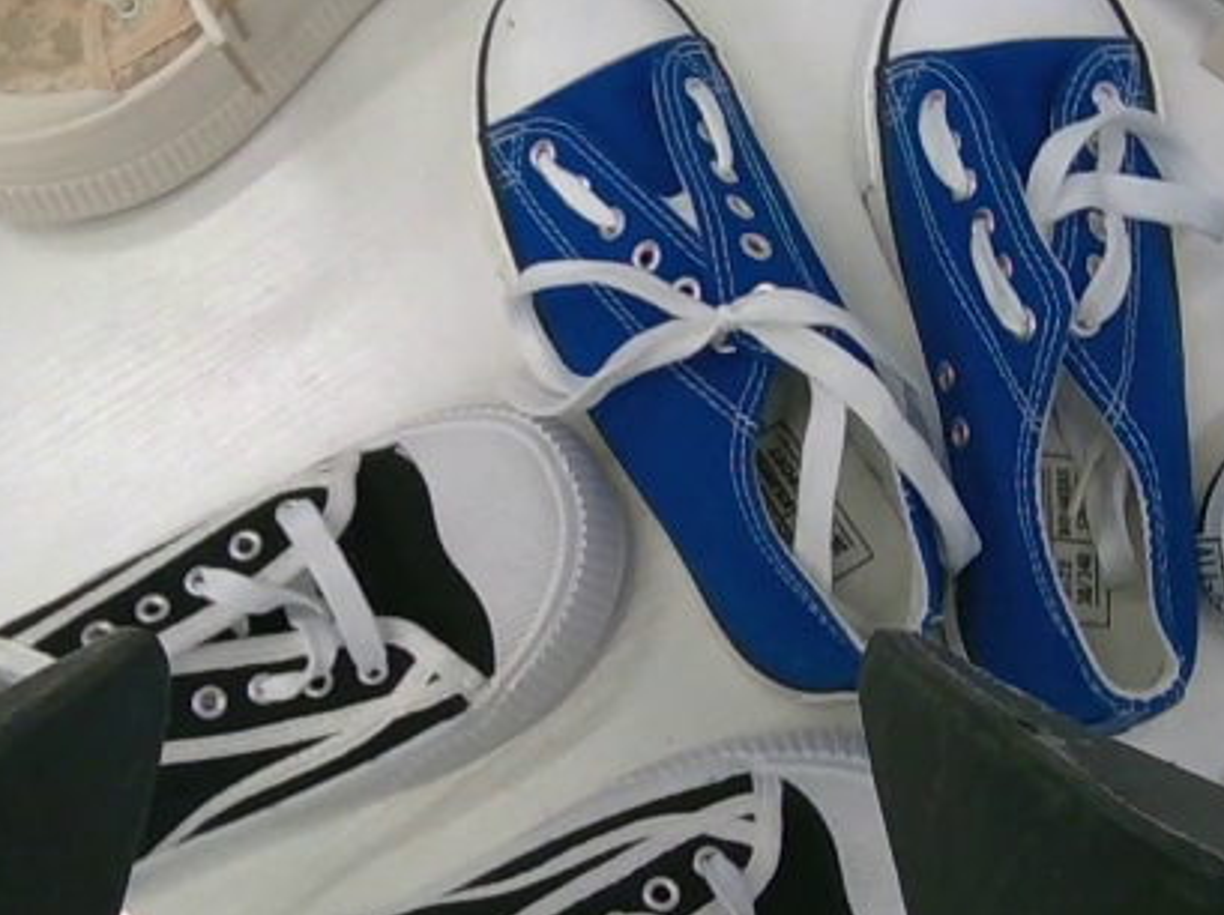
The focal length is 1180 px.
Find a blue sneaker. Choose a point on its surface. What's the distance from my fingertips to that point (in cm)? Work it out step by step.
Where the fingertips would meet: at (508, 665), depth ≈ 14.9 cm
Blue sneaker: at (680, 315), depth ≈ 31.1 cm
Ahead = object depth - fingertip depth = 31.1 - 14.9 = 16.2 cm
Right of the fingertips ≈ 4.1 cm
Down from the fingertips ≈ -7.1 cm
Distance = √(ahead² + right² + down²) = √(16.2² + 4.1² + (-7.1)²) = 18.2 cm
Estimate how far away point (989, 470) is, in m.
0.301
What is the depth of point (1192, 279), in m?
0.363
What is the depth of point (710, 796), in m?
0.311
